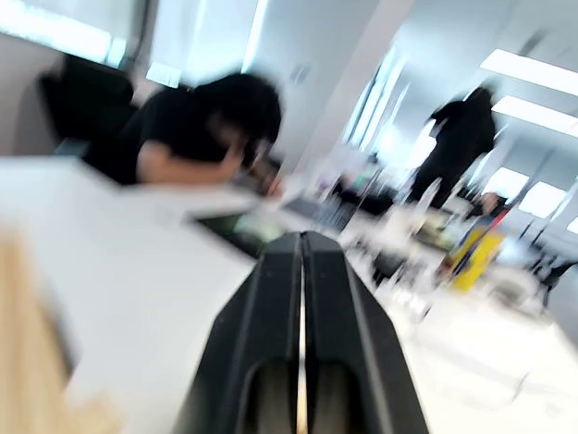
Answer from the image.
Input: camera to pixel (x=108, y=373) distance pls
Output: 276 millimeters
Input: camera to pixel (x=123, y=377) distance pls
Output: 278 millimeters
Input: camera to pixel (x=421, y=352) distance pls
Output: 468 millimeters
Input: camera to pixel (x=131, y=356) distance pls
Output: 301 millimeters
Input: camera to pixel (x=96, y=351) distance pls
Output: 294 millimeters
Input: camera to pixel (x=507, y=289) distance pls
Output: 859 millimeters
